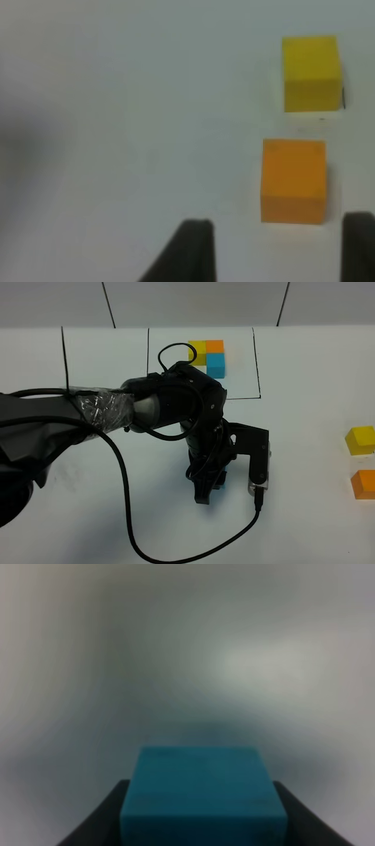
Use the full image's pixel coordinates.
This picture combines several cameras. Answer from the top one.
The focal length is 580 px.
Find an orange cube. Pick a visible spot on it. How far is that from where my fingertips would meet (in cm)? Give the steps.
Where the fingertips would meet: pixel (272, 250), depth ~ 12.0 cm
Orange cube: pixel (295, 178), depth ~ 36.0 cm
Ahead = object depth - fingertip depth = 36.0 - 12.0 = 24.0 cm
Right of the fingertips ~ 2.4 cm
Down from the fingertips ~ 1.8 cm
Straight-line distance = sqrt(ahead**2 + right**2 + down**2) = sqrt(24.0**2 + 2.4**2 + 1.8**2) = 24.2 cm
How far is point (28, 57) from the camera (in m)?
0.471
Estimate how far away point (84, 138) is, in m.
0.424
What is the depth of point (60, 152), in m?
0.417
